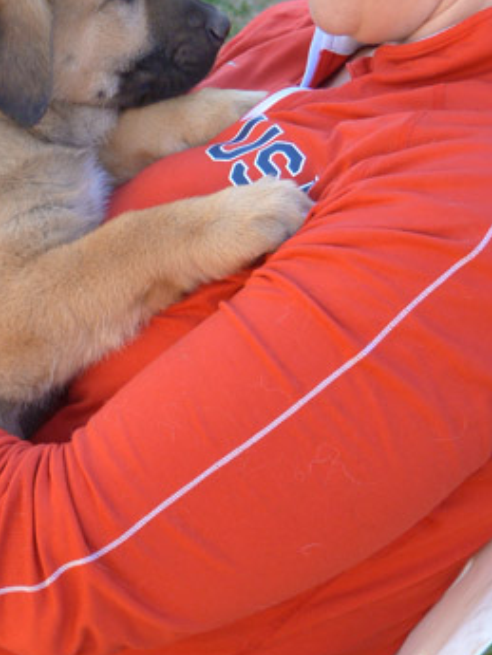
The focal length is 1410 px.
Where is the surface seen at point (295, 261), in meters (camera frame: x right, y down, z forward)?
(0.06, -0.08, 1.74)

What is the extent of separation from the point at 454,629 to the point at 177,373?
0.45 metres

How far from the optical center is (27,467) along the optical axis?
1.74 metres

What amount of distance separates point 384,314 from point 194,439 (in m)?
0.26

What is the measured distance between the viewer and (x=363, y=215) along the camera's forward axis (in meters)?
1.73

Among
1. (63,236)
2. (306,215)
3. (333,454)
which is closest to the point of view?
(333,454)

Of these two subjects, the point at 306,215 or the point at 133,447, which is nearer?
the point at 133,447

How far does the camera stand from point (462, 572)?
1.88 m

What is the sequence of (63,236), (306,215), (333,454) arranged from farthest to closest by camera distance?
(63,236), (306,215), (333,454)

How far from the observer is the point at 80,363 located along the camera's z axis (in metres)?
2.20

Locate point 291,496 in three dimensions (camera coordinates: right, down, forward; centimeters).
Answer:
(5, 19, 161)

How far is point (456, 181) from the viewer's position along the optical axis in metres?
1.70

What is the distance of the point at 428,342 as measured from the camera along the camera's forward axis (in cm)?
160

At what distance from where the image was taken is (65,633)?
1.69 metres

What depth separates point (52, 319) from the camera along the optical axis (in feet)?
7.36

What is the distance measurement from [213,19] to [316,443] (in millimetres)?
1471

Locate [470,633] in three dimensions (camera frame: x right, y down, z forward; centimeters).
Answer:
(26, 35, 166)

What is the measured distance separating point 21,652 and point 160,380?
0.38m

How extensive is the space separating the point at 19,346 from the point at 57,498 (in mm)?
638

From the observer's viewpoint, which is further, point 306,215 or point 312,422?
point 306,215

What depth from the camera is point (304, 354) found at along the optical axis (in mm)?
1626

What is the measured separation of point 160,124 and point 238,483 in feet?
4.11
